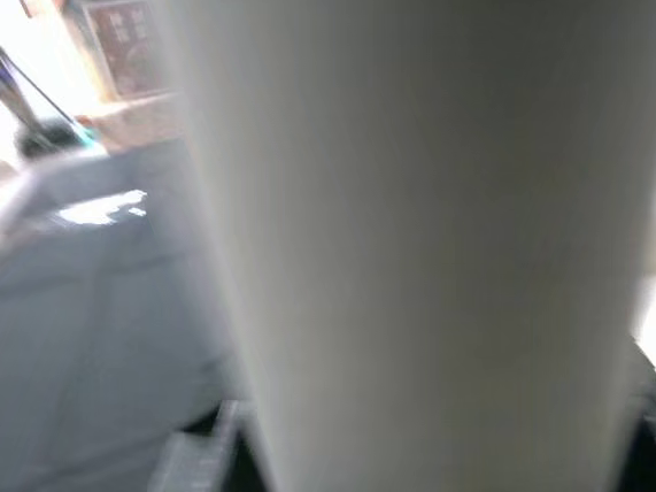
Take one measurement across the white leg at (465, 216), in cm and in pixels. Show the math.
True span ≈ 4.6 cm
Endpoints: (210, 216), (648, 216)
Span in the image = 648 - 210 = 438 px
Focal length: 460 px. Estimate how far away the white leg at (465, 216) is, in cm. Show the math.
Distance from the camera = focal length · true span / span in the image = 460 · 4.6 / 438 = 4.8 cm
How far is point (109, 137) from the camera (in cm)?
97.0
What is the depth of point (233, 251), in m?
0.054
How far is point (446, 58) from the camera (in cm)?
4.0
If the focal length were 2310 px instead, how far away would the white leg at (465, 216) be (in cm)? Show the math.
Distance from the camera = focal length · true span / span in the image = 2310 · 4.6 / 438 = 24.3 cm
